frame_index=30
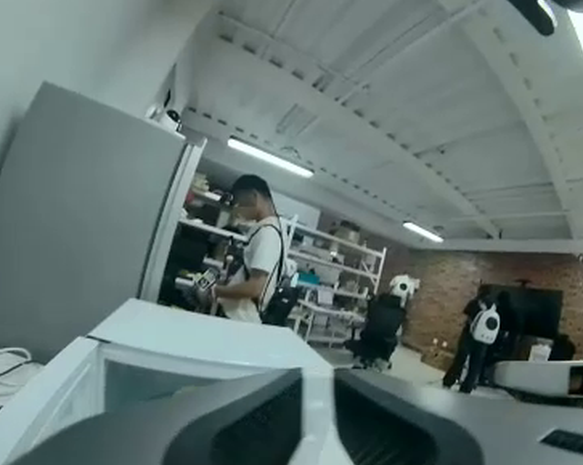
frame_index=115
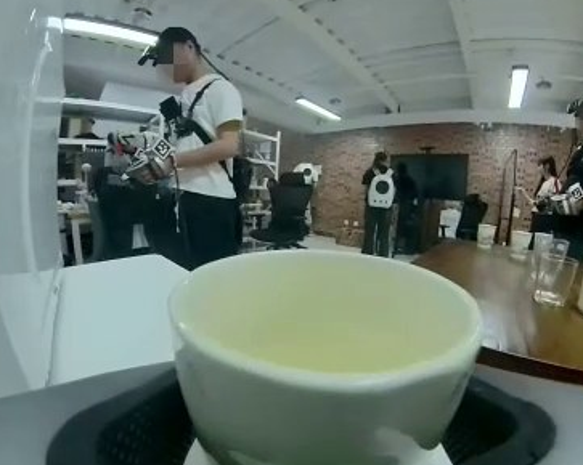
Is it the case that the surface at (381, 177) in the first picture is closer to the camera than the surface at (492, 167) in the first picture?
No.
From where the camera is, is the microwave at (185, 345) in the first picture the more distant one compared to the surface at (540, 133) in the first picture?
No.
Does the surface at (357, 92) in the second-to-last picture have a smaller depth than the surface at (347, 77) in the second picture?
Yes.
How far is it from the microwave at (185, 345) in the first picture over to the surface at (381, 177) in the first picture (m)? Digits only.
3.71
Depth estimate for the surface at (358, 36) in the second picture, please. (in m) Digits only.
2.42
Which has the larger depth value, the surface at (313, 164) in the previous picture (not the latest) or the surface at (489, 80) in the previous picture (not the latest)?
surface at (313, 164) in the previous picture (not the latest)
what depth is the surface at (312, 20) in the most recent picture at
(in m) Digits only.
2.20
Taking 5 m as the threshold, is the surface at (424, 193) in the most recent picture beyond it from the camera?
No.
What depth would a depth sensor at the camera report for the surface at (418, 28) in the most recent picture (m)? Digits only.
2.03
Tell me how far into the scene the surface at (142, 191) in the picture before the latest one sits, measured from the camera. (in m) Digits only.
0.66
